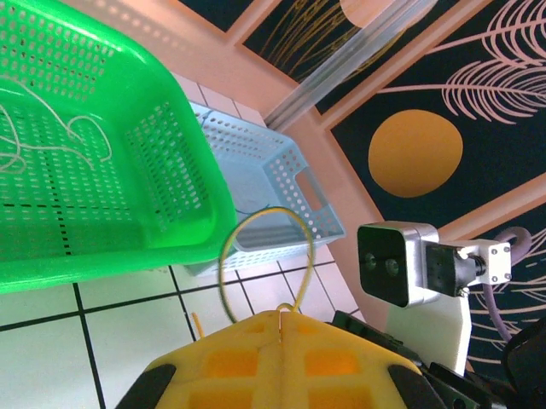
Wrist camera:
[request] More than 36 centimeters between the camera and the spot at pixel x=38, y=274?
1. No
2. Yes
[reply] 1
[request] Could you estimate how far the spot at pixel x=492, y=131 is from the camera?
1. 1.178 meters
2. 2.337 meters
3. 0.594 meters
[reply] 3
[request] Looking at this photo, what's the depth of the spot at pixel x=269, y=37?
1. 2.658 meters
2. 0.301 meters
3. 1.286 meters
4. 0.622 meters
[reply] 4
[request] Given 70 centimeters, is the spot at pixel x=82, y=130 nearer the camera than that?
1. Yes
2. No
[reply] 1
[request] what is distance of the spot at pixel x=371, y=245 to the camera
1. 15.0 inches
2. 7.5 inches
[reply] 2
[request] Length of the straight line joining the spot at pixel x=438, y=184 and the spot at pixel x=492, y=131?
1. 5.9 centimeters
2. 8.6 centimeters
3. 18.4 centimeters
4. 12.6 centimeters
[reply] 4
